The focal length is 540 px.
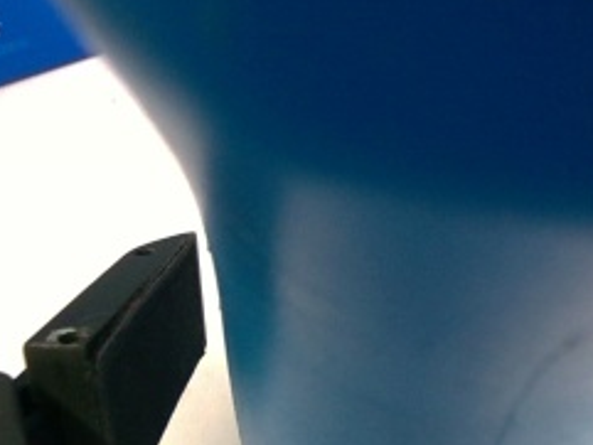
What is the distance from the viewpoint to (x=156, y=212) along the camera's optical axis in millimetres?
228

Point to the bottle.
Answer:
[476, 308]

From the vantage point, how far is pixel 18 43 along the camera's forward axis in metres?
0.311

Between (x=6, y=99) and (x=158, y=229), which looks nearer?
(x=158, y=229)

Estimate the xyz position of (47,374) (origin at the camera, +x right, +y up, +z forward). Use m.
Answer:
(-0.030, -0.018, 0.068)

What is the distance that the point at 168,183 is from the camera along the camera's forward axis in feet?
0.794

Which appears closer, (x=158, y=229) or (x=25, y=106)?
(x=158, y=229)

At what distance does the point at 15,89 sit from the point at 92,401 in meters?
0.294

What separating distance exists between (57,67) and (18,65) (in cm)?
2.1

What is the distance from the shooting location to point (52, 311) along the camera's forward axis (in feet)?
0.636

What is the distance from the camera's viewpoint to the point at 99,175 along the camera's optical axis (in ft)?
0.819

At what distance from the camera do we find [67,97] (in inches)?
11.98

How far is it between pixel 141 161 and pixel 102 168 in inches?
0.68

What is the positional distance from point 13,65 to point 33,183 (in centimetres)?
10.3

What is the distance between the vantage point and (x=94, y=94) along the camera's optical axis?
0.305 metres

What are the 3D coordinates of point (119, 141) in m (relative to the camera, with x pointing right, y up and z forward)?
(-0.084, 0.039, 0.268)

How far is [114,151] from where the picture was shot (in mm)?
263
